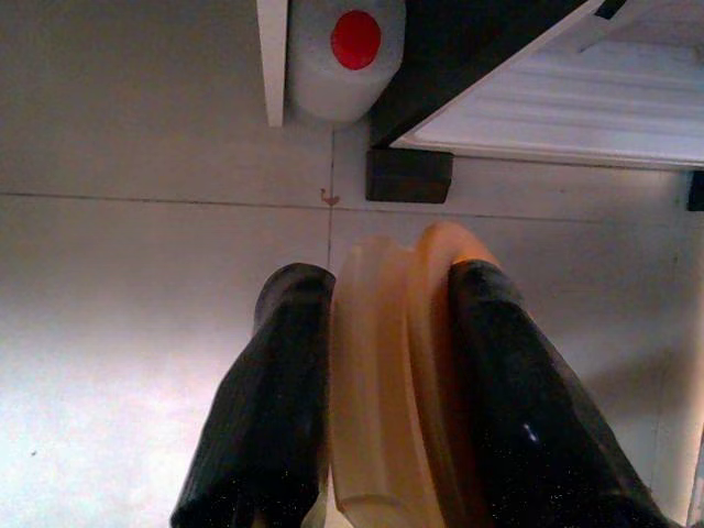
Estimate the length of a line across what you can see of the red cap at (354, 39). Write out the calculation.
Physical size ≈ 4.2 cm
Edges: (334, 31), (379, 49)
Apparent size = √((379 − 334)² + (49 − 31)²) = 48 px
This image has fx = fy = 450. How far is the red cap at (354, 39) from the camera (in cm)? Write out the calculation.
Distance = focal length × physical size / apparent size = 450 × 4.2 / 48 = 39.4 cm
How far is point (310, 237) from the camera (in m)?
0.600
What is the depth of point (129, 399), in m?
0.595
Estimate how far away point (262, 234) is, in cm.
59.1
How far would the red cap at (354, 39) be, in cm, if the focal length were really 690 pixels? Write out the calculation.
Distance = focal length × physical size / apparent size = 690 × 4.2 / 48 = 60.4 cm
